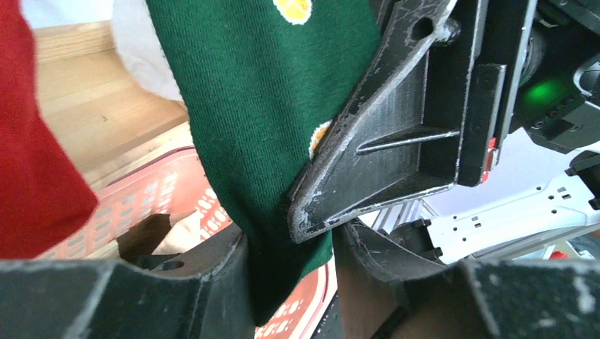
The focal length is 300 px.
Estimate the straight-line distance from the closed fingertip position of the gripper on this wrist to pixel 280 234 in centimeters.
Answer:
4.7

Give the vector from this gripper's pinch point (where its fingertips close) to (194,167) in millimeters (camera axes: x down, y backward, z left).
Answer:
(-21, -158, 107)

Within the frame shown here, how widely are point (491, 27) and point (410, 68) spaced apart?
1.78 inches

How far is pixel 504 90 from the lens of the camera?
12.2cm

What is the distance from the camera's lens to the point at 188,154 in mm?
292

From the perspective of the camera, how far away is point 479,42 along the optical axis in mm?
116

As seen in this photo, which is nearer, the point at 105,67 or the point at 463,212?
the point at 463,212

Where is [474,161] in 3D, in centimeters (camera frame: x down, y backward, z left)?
(-0.4, -12.6, -7.2)

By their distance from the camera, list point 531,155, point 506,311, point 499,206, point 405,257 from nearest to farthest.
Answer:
point 506,311 → point 405,257 → point 499,206 → point 531,155

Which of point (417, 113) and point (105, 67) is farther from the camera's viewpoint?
point (105, 67)

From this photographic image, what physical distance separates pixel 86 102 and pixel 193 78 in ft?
1.560

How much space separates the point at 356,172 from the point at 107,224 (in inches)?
9.97

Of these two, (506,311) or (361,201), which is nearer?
(506,311)

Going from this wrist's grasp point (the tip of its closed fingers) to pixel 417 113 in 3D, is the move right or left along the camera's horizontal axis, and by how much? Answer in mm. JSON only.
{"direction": "right", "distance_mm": 50}

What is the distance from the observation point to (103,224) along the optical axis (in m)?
0.260

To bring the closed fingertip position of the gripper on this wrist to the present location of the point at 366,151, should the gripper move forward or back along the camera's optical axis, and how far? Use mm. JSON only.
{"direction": "back", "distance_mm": 39}

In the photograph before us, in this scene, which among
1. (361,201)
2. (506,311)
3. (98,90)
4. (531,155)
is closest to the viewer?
(506,311)

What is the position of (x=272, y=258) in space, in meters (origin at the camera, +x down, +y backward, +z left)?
(0.031, -0.106, 0.010)

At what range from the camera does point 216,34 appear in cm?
8.0

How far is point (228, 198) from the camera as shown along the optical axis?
99mm

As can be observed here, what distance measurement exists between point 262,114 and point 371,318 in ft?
0.202

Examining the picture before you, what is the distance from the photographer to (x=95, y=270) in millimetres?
33

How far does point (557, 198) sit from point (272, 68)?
0.445m

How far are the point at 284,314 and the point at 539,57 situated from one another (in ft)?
0.945

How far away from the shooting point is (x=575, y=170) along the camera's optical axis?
379 mm

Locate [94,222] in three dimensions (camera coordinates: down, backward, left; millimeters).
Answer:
(42, -246, 169)

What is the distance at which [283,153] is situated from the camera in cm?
9.8
